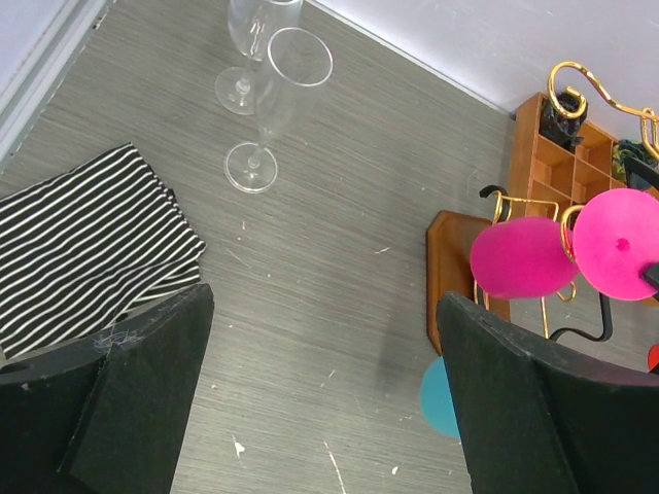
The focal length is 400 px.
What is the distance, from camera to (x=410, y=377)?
514 mm

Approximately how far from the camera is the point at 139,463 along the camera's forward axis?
0.306 feet

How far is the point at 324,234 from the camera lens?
518 mm

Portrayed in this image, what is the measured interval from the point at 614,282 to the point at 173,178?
43.4 cm

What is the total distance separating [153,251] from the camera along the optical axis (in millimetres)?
424

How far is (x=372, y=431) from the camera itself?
478 millimetres

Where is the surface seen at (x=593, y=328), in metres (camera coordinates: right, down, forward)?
(0.431, 0.131, 0.653)

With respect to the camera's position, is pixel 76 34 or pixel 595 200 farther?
pixel 76 34

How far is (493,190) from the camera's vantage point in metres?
0.60

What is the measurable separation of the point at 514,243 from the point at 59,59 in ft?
1.74

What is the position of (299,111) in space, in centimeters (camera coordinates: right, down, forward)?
(-2.7, -11.9, 34.9)

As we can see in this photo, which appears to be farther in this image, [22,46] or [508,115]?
[508,115]

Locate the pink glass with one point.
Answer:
[524,256]

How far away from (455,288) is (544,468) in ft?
1.65

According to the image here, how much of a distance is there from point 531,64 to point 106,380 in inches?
28.78

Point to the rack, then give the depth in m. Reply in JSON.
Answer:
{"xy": [530, 206], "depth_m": 0.647}

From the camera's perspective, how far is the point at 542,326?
61.4 centimetres

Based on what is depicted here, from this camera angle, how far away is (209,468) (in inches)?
16.06

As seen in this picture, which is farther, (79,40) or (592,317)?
(592,317)
